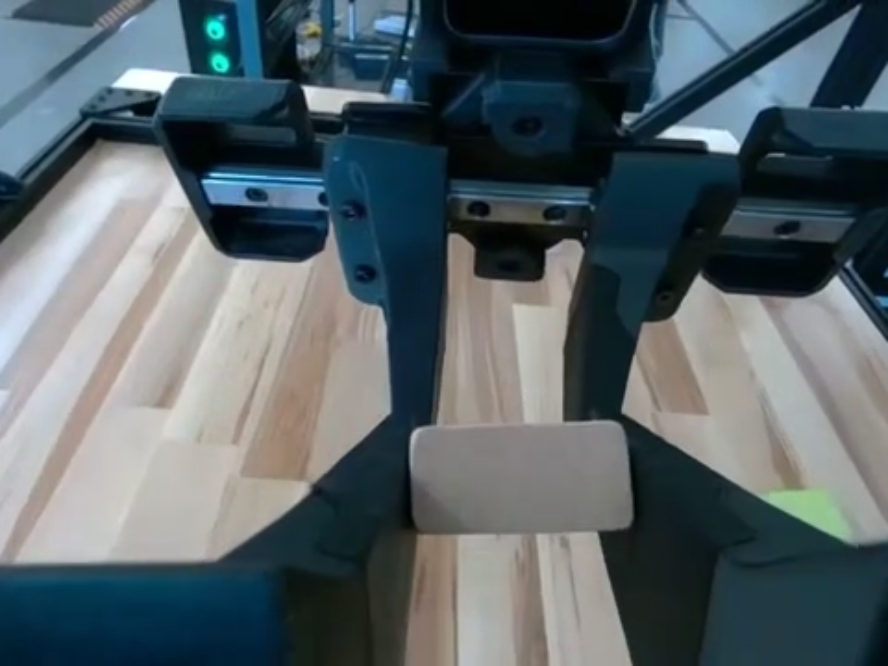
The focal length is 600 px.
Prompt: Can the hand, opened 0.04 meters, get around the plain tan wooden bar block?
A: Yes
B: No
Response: A

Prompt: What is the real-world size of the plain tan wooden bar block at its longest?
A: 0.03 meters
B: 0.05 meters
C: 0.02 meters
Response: A

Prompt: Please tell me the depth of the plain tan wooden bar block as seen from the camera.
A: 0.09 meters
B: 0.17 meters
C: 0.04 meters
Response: A

